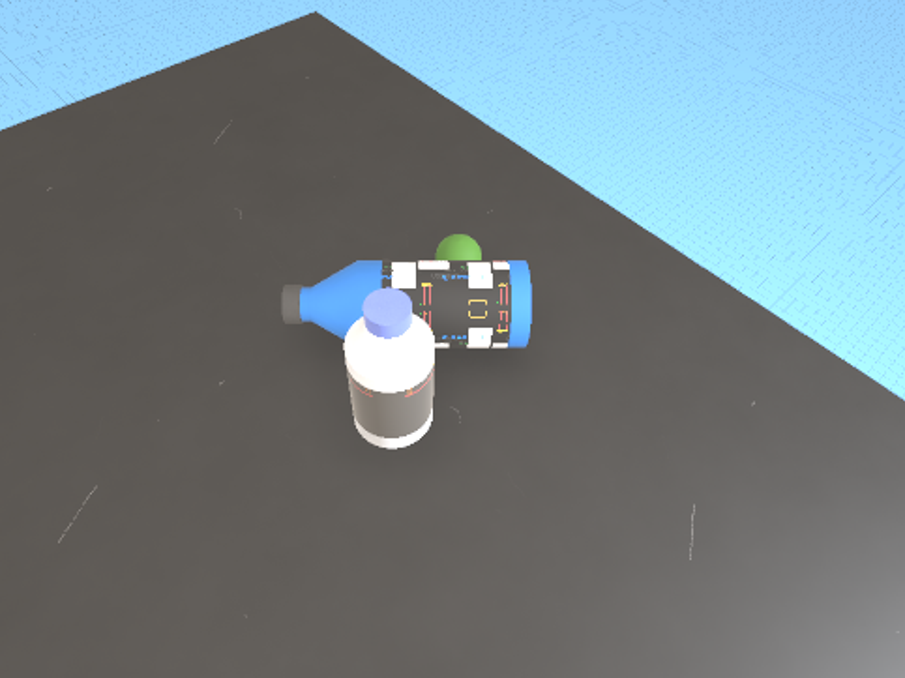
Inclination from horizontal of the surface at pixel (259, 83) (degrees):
0
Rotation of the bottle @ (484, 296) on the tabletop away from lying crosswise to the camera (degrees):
2
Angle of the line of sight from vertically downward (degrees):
37
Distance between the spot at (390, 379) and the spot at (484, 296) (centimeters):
11
